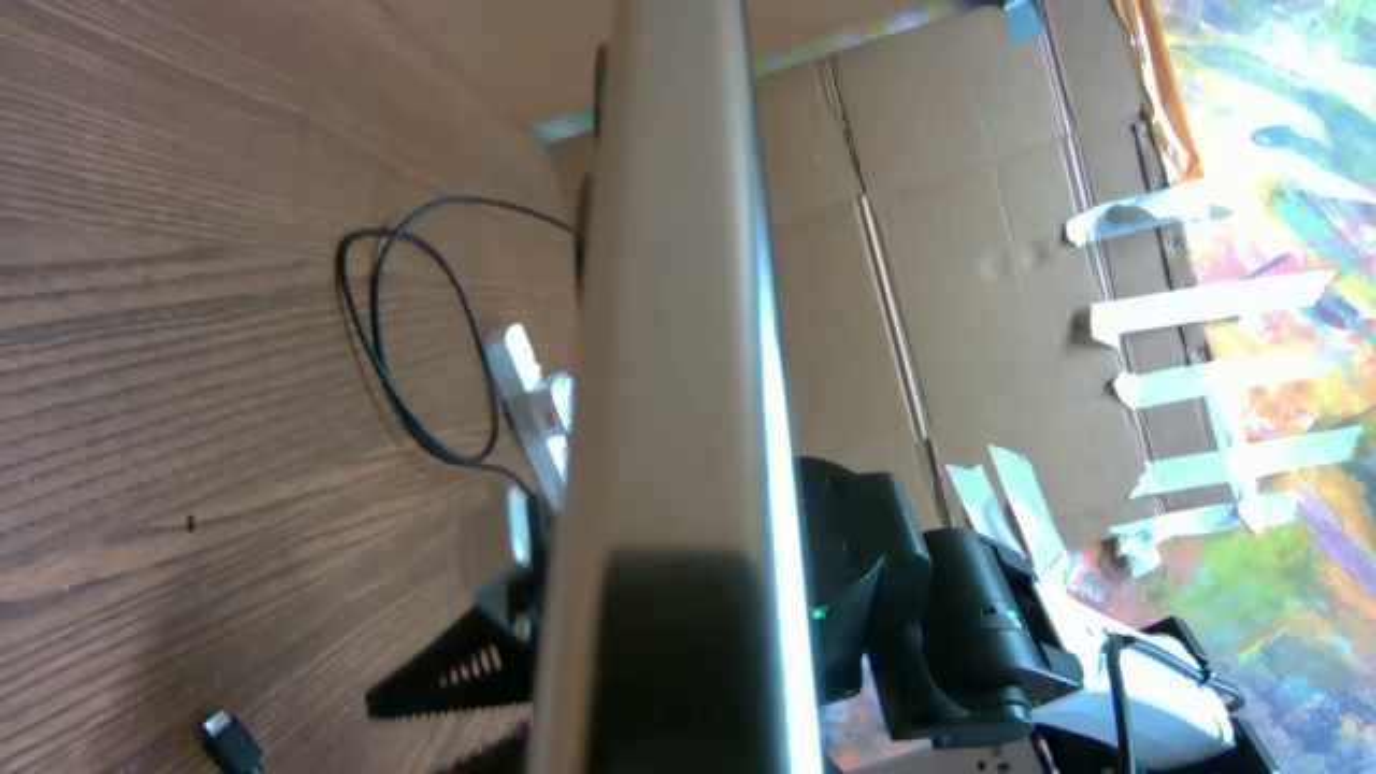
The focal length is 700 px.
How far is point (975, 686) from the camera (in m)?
0.27
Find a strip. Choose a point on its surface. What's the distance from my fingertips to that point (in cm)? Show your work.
Where the fingertips would meet: pixel (682, 635), depth ≈ 9.5 cm
Strip: pixel (1250, 297), depth ≈ 101.9 cm
Forward = object depth − fingertip depth = 101.9 − 9.5 = 92.4 cm
Right of the fingertips ≈ 82.7 cm
Down from the fingertips ≈ -16.7 cm
Distance = √(forward² + right² + down²) = √(92.4² + 82.7² + (-16.7)²) = 125.1 cm
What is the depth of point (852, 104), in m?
1.03
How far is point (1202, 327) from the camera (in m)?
1.03
